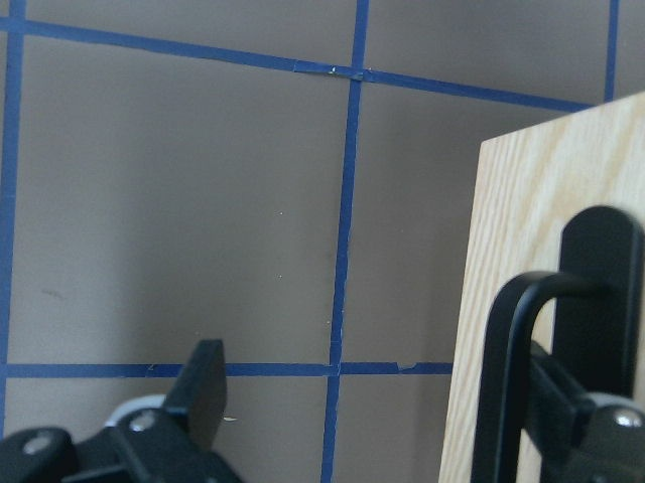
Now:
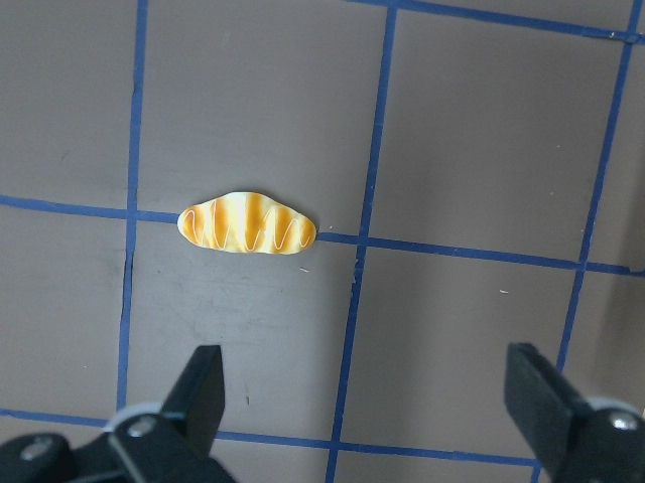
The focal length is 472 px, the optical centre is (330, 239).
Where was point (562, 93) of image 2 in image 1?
[278, 144]
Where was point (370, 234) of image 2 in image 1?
[12, 358]
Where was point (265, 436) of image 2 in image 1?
out of view
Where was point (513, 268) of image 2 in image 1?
[240, 383]
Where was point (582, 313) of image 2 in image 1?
[344, 433]
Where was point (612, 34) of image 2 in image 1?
[333, 70]
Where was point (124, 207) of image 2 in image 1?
out of view
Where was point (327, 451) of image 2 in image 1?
out of view
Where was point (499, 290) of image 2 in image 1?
[224, 416]
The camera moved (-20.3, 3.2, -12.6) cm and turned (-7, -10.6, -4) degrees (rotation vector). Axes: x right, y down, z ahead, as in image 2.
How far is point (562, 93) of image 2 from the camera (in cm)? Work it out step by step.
In image 1: (278, 144)
Lens distortion: small
Without the rotation = (278, 144) rotated by (7, 10.6, 4) degrees = (374, 82)
Shift in x = 374 − 562 = -188 px
Pixels from centre = 374 − 330 = 44 px
Depth = (focal length × move right − pixels from centre × move ahead) ÷ shift = (472 × (-20.3) − 44 × (-12.6)) ÷ (-188) = (-9581.6 − (-554.4)) ÷ (-188) = -9027.2 ÷ (-188) = 48.0 cm
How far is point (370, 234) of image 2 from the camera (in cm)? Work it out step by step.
In image 1: (12, 358)
Lens distortion: small
Without the rotation = (12, 358) rotated by (7, 10.6, 4) degrees = (126, 273)
Shift in x = 126 − 370 = -244 px
Pixels from centre = 126 − 330 = -204 px
Depth = (focal length × move right − pixels from centre × move ahead) ÷ shift = (472 × (-20.3) − (-204) × (-12.6)) ÷ (-244) = (-9581.6 − 2570.4) ÷ (-244) = -12152 ÷ (-244) = 49.8 cm
